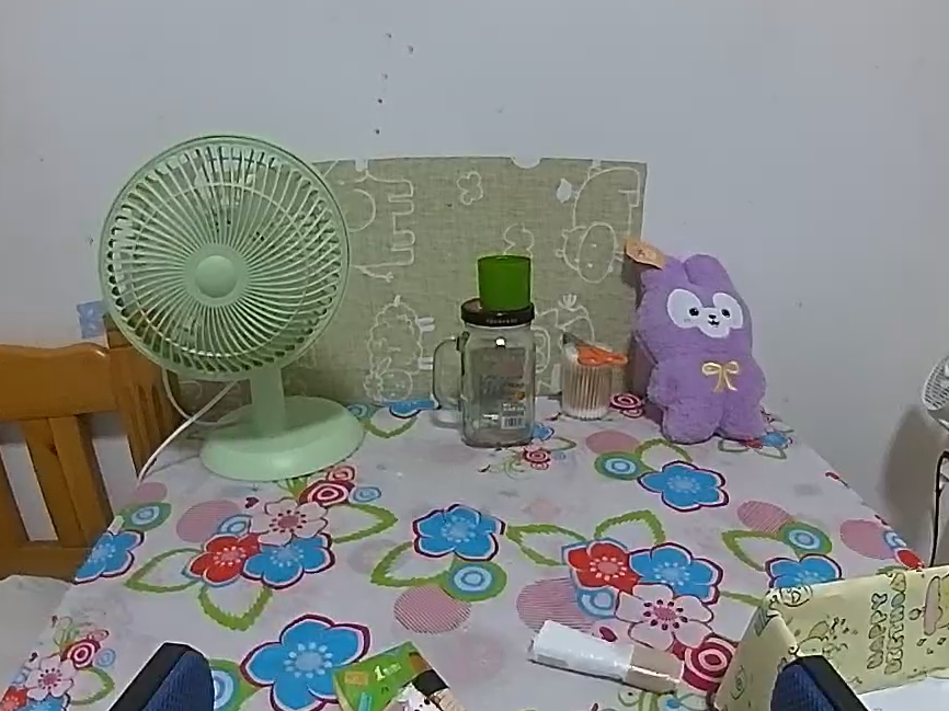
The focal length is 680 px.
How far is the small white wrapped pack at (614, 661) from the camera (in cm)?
42.6
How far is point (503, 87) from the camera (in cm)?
66.6
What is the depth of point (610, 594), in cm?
48.2
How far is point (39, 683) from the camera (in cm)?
37.4
